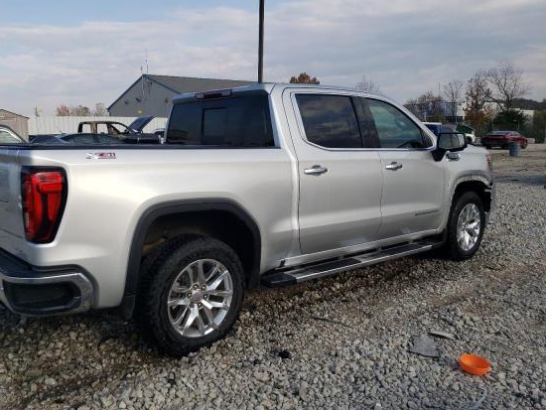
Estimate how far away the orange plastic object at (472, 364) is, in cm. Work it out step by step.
Endpoints: (458, 359), (490, 370)
Actual span ≈ 21.9 cm
Apparent span = √((490 - 458)² + (370 - 359)²) = 34 px
Focal length ≈ 500 px
Depth = focal length · actual span / apparent span = 500 · 21.9 / 34 = 322.1 cm
